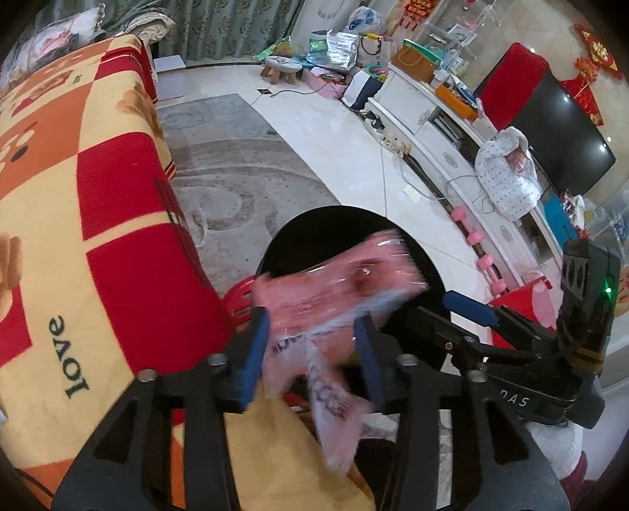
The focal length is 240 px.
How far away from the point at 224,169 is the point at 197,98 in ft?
2.14

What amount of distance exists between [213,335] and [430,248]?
1112mm

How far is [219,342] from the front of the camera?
140mm

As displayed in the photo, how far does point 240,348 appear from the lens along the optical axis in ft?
0.29

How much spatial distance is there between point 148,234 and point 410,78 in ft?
5.19

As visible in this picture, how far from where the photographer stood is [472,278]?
108.6 centimetres

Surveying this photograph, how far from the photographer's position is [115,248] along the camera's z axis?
134mm

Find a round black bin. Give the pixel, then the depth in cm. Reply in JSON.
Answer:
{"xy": [315, 224], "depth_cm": 24.1}

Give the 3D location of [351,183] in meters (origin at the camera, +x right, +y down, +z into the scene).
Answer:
(0.180, -0.334, 1.058)

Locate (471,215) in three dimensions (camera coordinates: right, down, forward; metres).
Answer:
(0.946, -0.246, 1.192)

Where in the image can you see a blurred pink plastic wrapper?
[338, 291]

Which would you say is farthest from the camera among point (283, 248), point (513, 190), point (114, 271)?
point (513, 190)

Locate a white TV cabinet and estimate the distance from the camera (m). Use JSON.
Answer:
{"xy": [433, 118], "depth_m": 1.179}

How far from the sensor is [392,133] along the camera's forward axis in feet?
4.54

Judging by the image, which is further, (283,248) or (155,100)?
(155,100)

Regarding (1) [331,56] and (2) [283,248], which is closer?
(2) [283,248]

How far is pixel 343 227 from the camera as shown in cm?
26.2

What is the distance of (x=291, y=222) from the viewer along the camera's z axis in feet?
0.70

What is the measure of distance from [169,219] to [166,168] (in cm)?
32.3

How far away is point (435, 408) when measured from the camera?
0.05 metres
